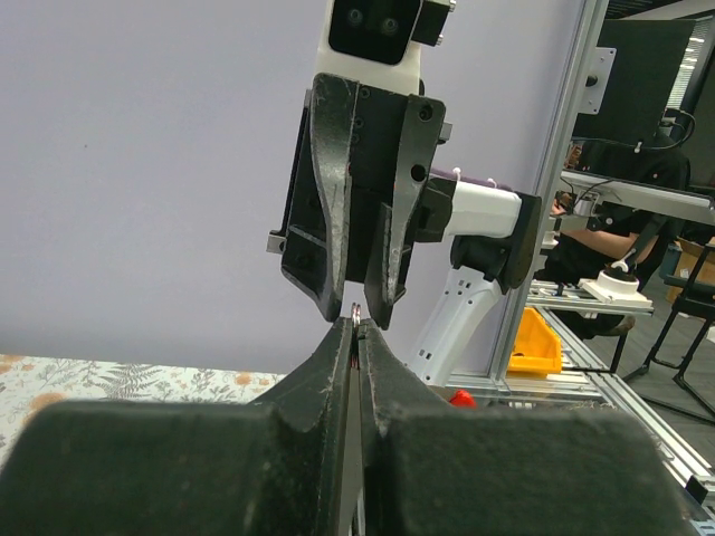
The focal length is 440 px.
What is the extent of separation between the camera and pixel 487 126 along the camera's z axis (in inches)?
28.98

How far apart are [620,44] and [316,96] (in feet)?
2.874

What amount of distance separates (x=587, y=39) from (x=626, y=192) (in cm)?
38.7

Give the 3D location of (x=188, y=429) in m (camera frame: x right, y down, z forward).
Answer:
(-0.013, 0.012, 0.034)

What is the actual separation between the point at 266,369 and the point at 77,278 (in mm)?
384

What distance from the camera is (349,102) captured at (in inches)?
8.14

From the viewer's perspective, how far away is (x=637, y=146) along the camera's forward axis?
85.6 cm

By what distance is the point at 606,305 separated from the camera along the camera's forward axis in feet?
4.327

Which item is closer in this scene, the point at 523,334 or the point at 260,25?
the point at 260,25

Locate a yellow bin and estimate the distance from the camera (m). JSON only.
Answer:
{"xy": [535, 341], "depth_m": 0.982}

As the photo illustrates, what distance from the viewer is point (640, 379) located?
2773 mm

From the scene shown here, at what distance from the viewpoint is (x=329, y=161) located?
19.7 centimetres

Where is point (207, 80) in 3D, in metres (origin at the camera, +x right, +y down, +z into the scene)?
(-0.243, -0.307, 0.685)

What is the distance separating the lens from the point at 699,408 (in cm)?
253.4

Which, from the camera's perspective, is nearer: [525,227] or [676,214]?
[525,227]

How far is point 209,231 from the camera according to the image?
77.2cm

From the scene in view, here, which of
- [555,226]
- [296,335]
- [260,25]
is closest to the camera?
[260,25]

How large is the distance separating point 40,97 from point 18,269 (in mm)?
308
